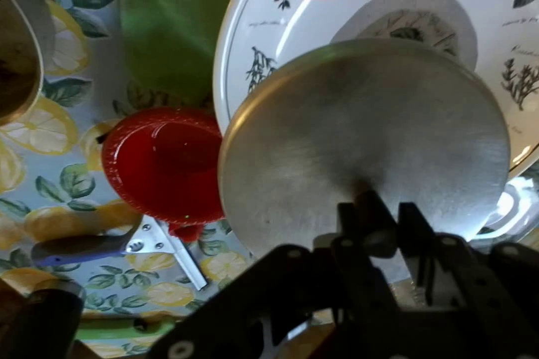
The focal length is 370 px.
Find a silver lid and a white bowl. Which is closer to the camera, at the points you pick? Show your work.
Silver lid: at (331, 125), depth ≈ 16.0 cm
White bowl: at (535, 114), depth ≈ 36.3 cm
Compare the depths: 16.0 < 36.3
Closer to the camera: silver lid
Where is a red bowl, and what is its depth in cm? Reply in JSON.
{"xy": [166, 164], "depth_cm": 41.4}
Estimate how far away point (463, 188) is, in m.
0.184
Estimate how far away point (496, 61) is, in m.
0.358
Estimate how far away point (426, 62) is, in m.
0.150
